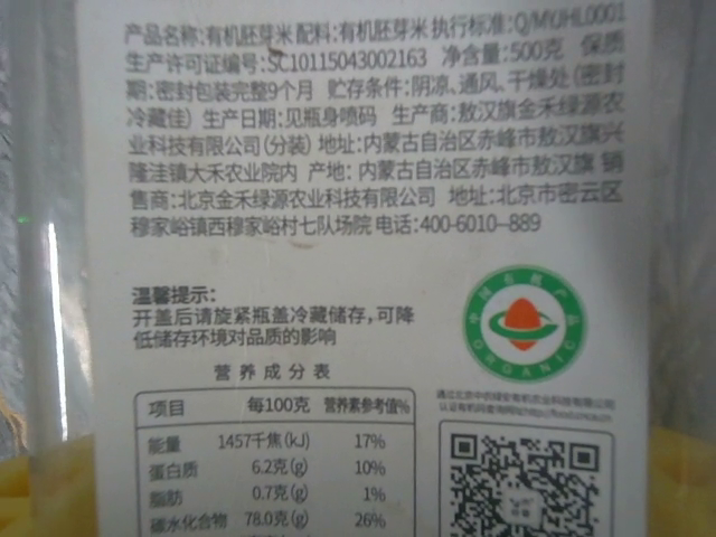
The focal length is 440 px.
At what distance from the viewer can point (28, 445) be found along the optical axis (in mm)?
104

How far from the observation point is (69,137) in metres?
0.10

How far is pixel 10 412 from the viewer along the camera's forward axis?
4.11 inches

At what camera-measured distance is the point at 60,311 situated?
0.10 metres

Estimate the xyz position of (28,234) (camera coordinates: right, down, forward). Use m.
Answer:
(-0.078, -0.008, 0.101)

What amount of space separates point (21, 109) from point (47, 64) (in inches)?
0.48

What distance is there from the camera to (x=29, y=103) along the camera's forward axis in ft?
0.33

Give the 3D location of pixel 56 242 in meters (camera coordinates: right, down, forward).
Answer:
(-0.070, -0.006, 0.099)

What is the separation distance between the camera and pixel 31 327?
10.2 cm

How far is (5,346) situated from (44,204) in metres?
0.04

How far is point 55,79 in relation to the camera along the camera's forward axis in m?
0.10

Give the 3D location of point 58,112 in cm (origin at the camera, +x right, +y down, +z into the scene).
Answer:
(-6.8, -3.6, 9.8)

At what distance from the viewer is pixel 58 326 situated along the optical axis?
100mm

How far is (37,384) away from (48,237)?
3.5 centimetres

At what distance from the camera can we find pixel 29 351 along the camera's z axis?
102mm
